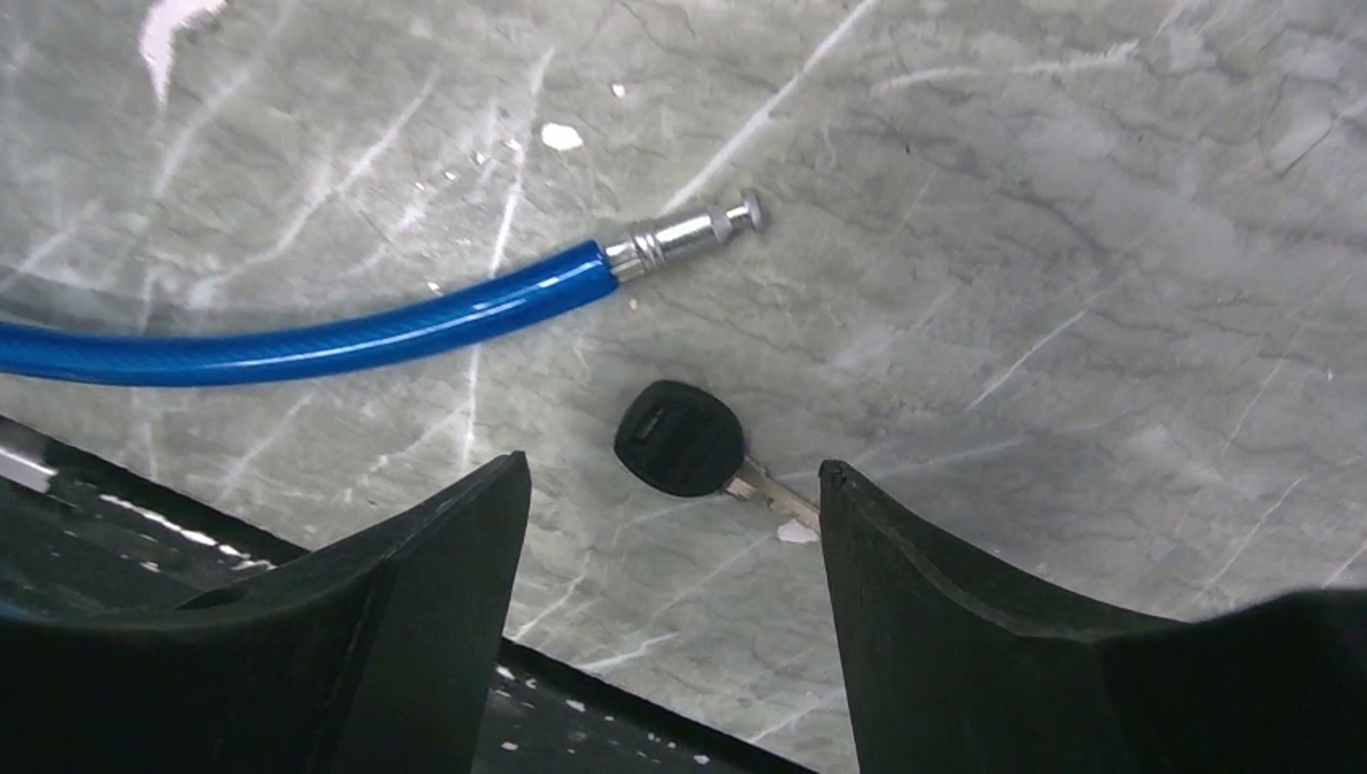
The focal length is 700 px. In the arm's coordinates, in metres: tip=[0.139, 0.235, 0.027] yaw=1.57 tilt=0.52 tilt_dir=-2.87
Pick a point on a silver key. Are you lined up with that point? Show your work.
Silver key: pixel (752, 484)
Spot straight below the gripper: (680, 442)
Error right in the picture ≈ 0.016 m
Error up in the picture ≈ -0.012 m
Picture right, in the arm's axes = (cos(yaw), sin(yaw)) = (cos(1.57), sin(1.57)) = (0.001, 1.000)
Picture up, in the arm's axes = (-sin(yaw), cos(yaw)) = (-1.000, 0.001)
Move = error right × picture right + error up × picture up = 0.016 × (0.001, 1.000) + (-0.012) × (-1.000, 0.001) = (0.012, 0.016) m
New position = tip + move = (0.139, 0.235) + (0.012, 0.016) = (0.151, 0.251) m
Length of the move = √(0.012² + 0.016²) = 0.02000 m
Lined up (within 0.02 m)? 0.02000 ≥ 0.02, so no
